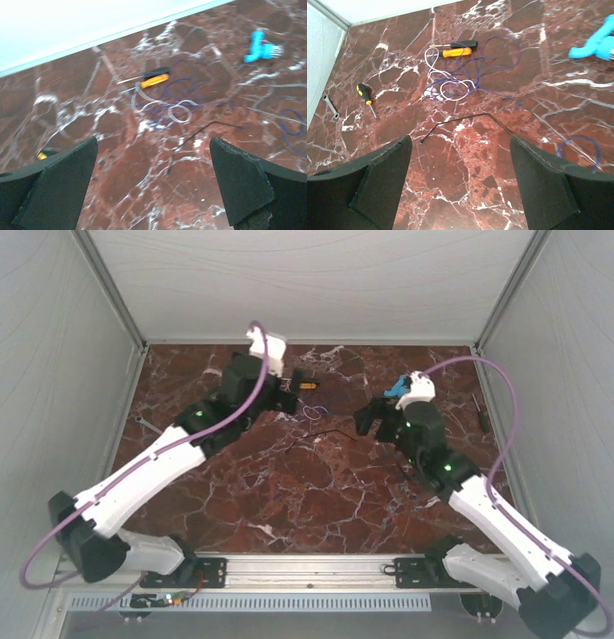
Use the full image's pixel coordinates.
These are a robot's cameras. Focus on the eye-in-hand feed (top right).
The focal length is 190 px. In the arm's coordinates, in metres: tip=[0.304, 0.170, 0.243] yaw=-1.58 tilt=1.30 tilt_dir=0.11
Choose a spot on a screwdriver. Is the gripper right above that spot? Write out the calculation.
Screwdriver: at (457, 51)
Going straight down, the gripper lands at: (509, 170)
Offset right in the image ≈ -0.092 m
Offset up in the image ≈ 0.287 m
Image right, in the arm's axes = (cos(yaw), sin(yaw)) = (cos(-1.58), sin(-1.58)) = (-0.009, -1.000)
Image up, in the arm's axes = (-sin(yaw), cos(yaw)) = (1.000, -0.009)
Move = offset right · image right + offset up · image up = -0.092 · (-0.009, -1.000) + 0.287 · (1.000, -0.009) = (0.288, 0.089) m
Goal = tip + move = (0.304, 0.170) + (0.288, 0.089) = (0.592, 0.259) m
Distance to move = √(0.288² + 0.089²) = 0.301 m
Lined up (within 0.02 m)? 0.301 ≥ 0.02, so no
